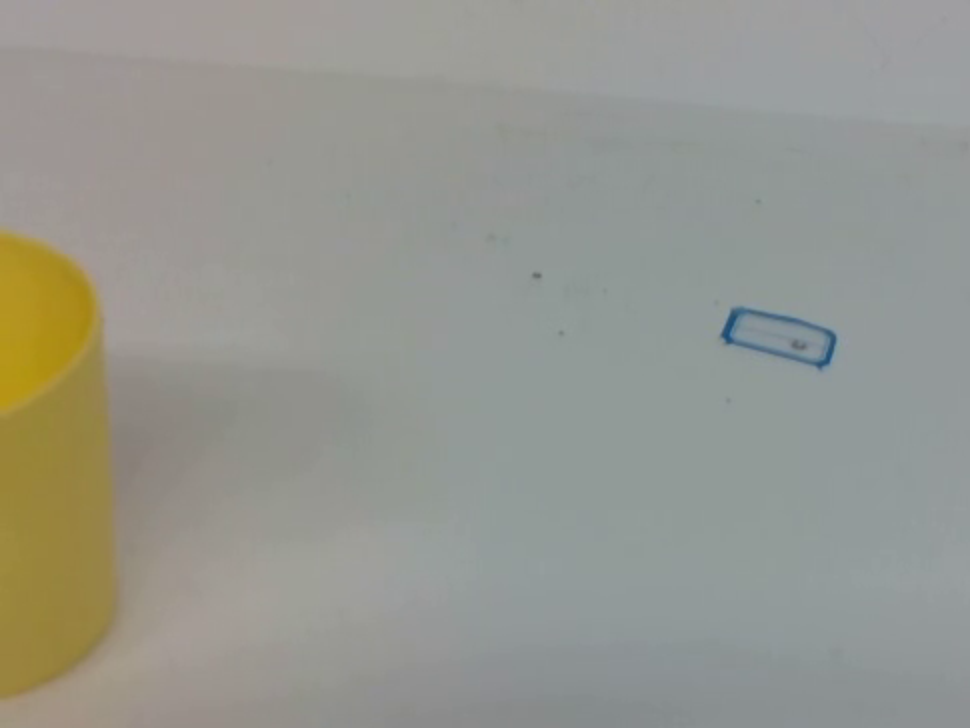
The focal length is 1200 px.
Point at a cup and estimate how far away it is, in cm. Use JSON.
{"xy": [43, 469], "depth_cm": 24.3}
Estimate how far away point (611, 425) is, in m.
0.377
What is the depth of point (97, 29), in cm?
50.9
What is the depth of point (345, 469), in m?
0.350
